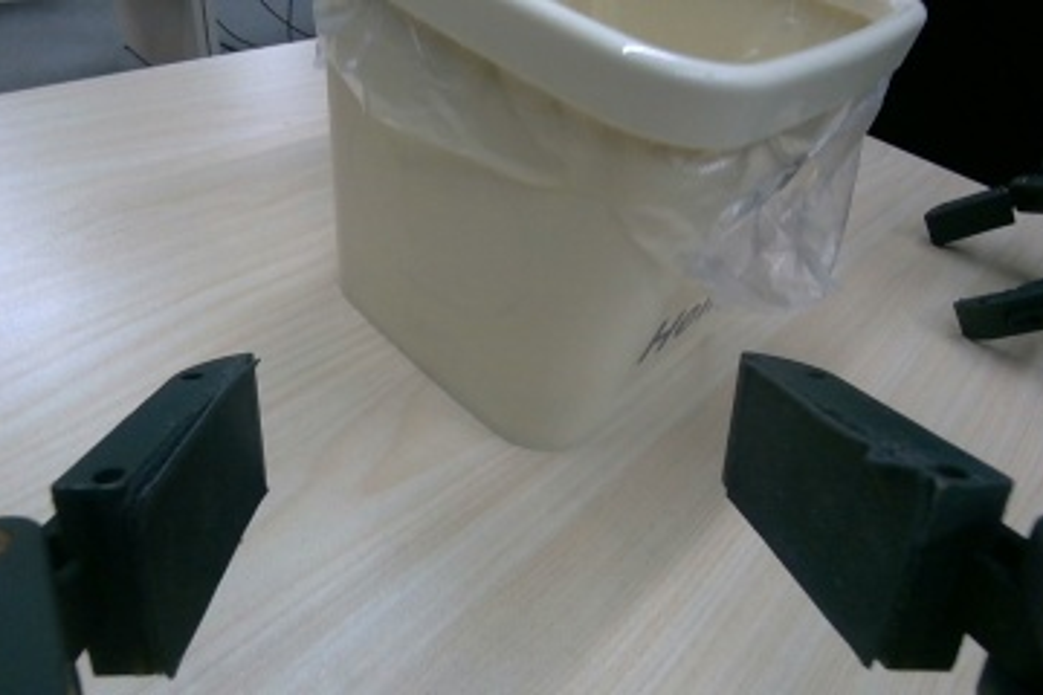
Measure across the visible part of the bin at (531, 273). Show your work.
Actual size ≈ 18.7 cm
Opposite edges: (337, 225), (844, 225)
Size in pixels = 844 - 337 = 507 px
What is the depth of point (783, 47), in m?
0.24
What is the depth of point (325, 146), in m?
0.38
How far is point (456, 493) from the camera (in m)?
0.22
